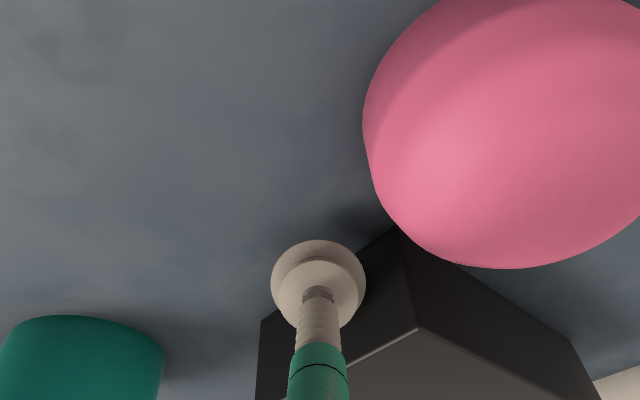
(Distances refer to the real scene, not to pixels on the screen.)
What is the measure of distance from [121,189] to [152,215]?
0.020 m

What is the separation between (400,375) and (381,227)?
0.238 feet

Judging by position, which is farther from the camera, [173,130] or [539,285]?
[539,285]

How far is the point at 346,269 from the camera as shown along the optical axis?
176 millimetres

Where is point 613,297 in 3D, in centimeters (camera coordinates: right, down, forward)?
(19.5, 6.5, 26.3)

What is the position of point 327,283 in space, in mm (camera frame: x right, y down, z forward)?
(3, 36, 169)

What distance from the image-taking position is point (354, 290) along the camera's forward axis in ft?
0.563

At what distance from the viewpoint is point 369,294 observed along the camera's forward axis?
0.194m

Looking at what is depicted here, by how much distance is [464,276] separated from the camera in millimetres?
228

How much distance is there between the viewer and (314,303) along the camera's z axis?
15.5cm

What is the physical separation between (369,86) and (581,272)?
0.621ft

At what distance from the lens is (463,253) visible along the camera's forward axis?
13.7 cm

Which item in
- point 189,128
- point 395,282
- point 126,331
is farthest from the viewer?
point 126,331

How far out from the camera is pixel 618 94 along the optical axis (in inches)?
3.96

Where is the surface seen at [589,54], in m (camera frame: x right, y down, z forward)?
(0.068, -0.037, 0.100)

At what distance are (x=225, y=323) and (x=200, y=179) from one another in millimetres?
125

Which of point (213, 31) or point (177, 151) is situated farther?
point (177, 151)

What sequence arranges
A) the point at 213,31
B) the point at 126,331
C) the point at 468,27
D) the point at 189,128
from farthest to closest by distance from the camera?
the point at 126,331, the point at 189,128, the point at 213,31, the point at 468,27

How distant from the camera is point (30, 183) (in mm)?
178

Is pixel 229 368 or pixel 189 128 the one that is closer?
pixel 189 128

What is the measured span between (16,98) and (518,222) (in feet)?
0.603

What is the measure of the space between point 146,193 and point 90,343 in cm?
12.3

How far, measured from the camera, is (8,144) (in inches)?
6.46
